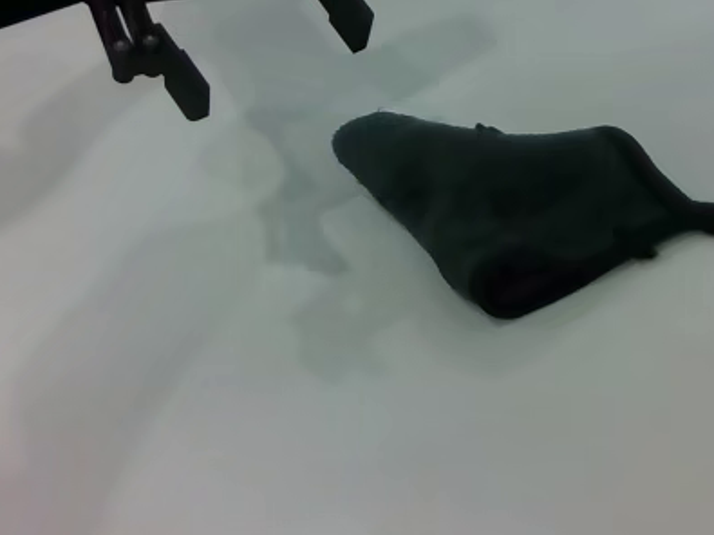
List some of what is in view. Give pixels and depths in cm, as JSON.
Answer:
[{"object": "rag", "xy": [539, 208], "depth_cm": 39.1}]

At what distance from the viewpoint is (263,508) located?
34.9 centimetres

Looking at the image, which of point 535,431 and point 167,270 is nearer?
point 535,431

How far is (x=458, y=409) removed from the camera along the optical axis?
35.8cm

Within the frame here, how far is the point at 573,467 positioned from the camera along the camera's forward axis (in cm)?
32.7

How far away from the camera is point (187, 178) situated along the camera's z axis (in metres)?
0.516

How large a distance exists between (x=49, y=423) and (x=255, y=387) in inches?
3.01

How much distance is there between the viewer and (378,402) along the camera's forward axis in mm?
371

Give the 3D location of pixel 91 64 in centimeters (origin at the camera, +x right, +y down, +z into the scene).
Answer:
(-15.0, -11.6, 63.8)

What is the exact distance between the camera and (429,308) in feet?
1.311

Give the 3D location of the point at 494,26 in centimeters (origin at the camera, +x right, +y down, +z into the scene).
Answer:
(6.9, -12.2, 54.8)

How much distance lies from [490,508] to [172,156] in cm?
27.5

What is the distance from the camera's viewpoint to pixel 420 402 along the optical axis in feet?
1.199

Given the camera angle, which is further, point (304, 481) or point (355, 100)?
point (355, 100)

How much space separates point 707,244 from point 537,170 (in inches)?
2.61

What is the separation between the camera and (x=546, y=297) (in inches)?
14.95

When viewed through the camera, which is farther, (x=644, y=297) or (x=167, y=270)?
(x=167, y=270)

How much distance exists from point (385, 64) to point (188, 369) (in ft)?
0.690
